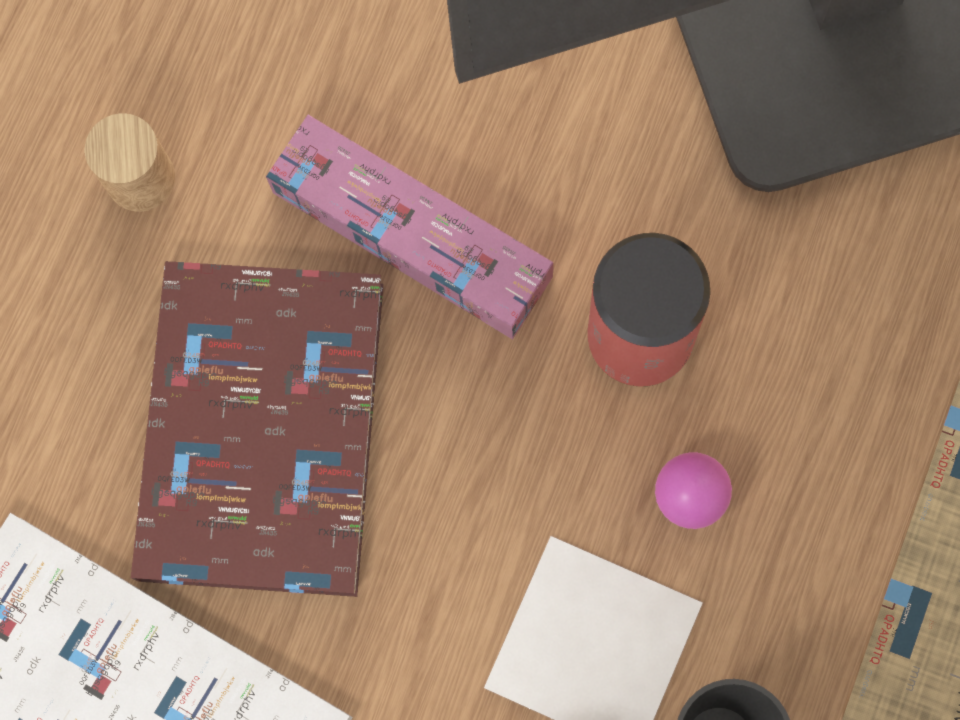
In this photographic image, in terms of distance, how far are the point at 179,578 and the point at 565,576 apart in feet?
0.759

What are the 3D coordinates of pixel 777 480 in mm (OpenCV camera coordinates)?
(181, 73, 1196)

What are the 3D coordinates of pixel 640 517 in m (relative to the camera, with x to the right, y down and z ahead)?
(0.098, 0.096, 1.193)

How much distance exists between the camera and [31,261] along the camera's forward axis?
4.061 feet

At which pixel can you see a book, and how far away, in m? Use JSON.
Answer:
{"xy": [259, 429], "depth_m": 1.187}

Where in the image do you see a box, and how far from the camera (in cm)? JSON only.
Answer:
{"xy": [410, 226], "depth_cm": 119.8}

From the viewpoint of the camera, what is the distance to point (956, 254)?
122.2 cm

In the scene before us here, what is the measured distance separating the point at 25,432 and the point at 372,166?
0.271 meters

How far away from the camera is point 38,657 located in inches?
45.76

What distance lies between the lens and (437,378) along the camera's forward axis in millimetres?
1215

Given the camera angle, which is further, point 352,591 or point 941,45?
point 941,45

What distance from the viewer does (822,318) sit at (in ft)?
3.989

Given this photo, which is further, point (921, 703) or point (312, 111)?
point (921, 703)

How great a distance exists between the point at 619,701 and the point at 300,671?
19.2cm

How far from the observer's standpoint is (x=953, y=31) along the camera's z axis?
124.2cm

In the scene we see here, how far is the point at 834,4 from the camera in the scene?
1.207 metres

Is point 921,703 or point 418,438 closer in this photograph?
point 418,438

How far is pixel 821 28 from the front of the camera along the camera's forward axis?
1243mm

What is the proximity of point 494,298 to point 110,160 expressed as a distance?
0.247 meters
